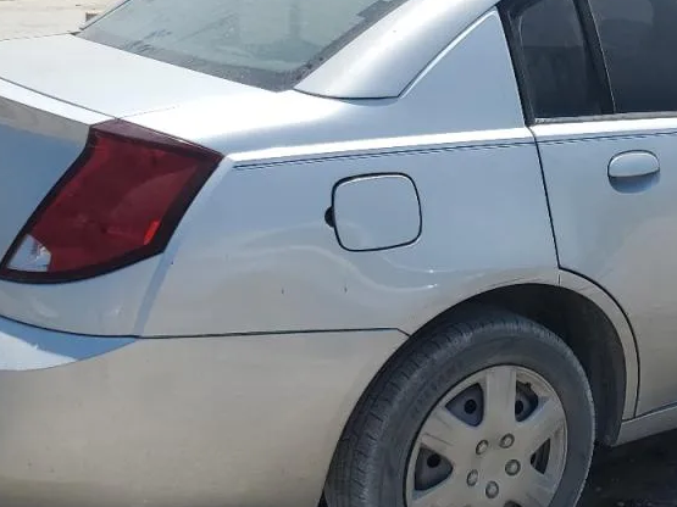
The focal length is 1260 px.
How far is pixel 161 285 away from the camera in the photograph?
8.44ft

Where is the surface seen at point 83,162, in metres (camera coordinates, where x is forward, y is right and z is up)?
(2.67, -0.52, 0.19)

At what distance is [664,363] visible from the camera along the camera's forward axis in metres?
3.26

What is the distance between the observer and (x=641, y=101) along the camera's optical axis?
10.4ft

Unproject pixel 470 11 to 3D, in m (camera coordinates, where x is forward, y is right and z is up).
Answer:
(2.99, 0.32, 0.58)

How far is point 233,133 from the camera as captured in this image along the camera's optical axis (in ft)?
8.74

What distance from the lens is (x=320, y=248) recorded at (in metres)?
2.67

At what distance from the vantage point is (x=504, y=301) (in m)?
3.04

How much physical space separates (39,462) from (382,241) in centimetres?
83

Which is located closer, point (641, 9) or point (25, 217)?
point (25, 217)

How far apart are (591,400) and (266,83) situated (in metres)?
1.13

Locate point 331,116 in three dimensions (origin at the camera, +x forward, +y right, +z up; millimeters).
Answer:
(2750, -14, 299)

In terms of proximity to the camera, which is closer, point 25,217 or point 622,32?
point 25,217

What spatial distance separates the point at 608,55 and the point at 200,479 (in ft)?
4.78

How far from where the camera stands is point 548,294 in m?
3.08

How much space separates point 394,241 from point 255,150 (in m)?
0.36

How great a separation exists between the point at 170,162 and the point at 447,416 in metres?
0.87

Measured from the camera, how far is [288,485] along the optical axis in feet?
9.34

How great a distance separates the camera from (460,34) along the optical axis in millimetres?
2954

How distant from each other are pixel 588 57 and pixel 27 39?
162 cm
